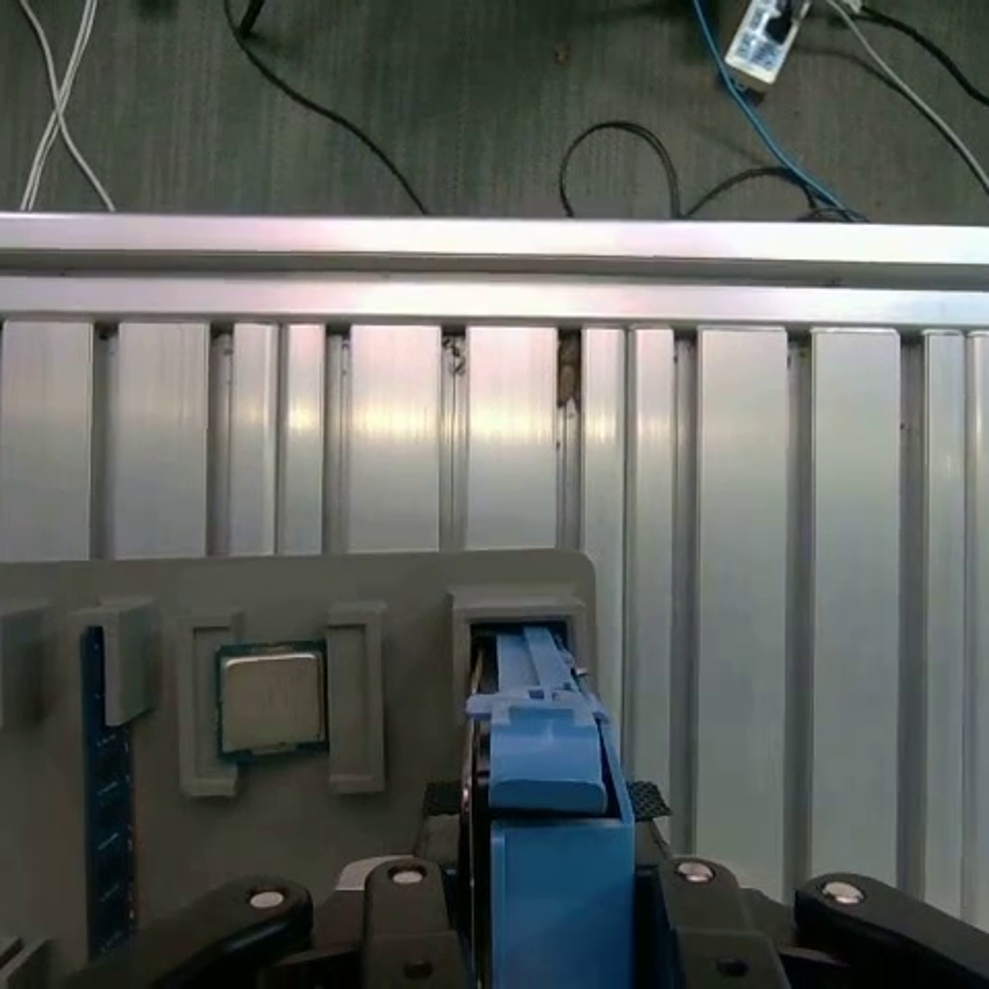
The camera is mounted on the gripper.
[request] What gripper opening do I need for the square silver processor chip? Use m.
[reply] ~0.03 metres.
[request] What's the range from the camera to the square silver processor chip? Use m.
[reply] ~0.26 metres.
